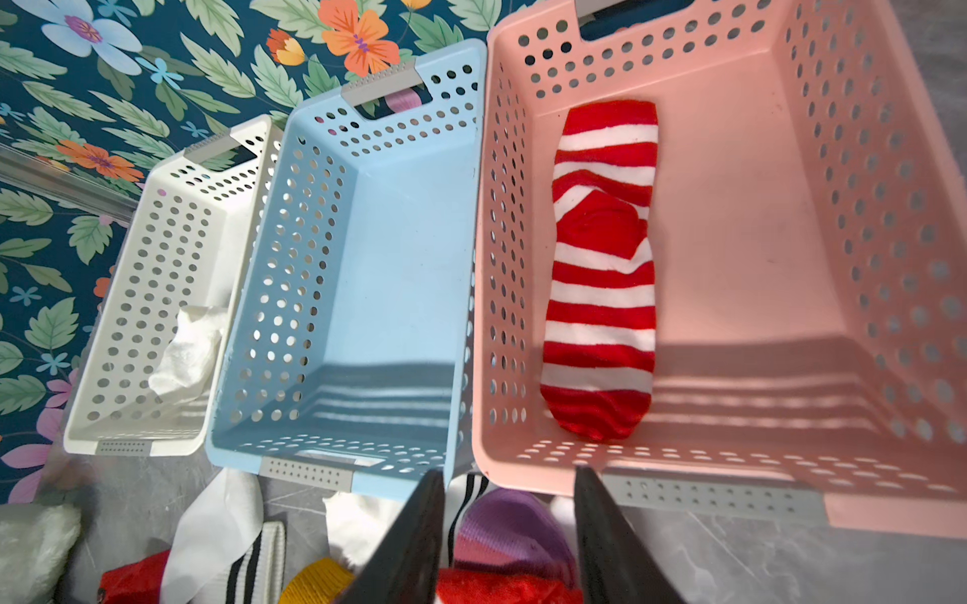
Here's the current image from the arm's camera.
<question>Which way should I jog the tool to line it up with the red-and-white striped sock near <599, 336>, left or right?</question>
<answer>Right</answer>
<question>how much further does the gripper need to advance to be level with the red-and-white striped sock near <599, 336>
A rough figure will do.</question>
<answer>About 14 cm</answer>
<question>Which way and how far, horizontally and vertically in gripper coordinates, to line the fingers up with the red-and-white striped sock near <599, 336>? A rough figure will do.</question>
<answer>7 cm to the right, 4 cm down</answer>
